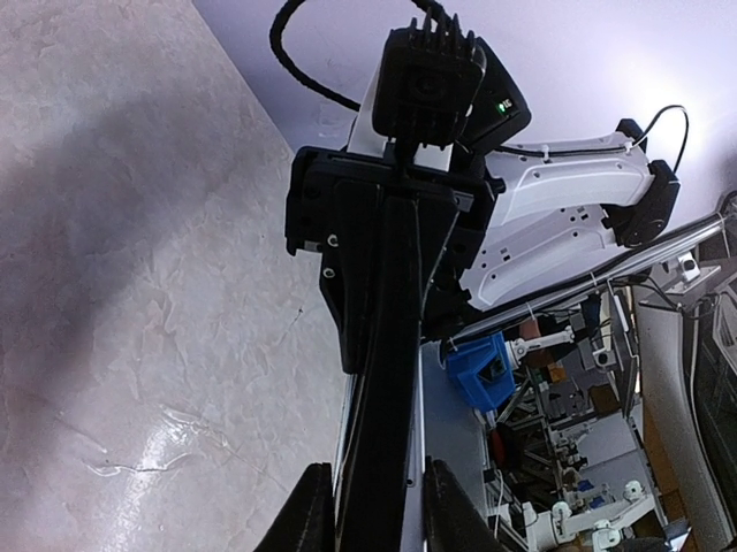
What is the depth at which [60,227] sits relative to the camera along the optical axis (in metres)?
0.195

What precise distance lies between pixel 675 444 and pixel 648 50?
4.832m

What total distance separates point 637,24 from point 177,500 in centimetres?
80.6

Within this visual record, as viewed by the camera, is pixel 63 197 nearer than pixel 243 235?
Yes

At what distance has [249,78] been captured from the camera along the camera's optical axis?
532mm

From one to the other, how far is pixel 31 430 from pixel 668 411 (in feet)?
17.136

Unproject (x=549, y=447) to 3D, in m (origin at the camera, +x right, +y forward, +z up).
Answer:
(1.519, 3.001, -1.446)

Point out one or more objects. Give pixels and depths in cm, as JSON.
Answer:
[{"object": "phone", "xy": [354, 461], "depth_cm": 7.7}, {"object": "case", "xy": [386, 346], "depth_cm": 10.1}]

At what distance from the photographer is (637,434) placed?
9.444ft

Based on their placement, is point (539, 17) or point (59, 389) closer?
point (59, 389)

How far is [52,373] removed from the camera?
16.2 centimetres

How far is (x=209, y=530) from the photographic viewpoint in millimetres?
206

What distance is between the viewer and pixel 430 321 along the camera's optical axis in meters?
0.506

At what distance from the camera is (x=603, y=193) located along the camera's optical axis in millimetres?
361

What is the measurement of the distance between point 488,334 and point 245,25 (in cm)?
72.6

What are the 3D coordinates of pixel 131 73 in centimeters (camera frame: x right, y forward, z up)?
(-21.8, 29.5, 18.7)

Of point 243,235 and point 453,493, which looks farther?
point 243,235

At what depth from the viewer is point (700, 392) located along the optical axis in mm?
3474
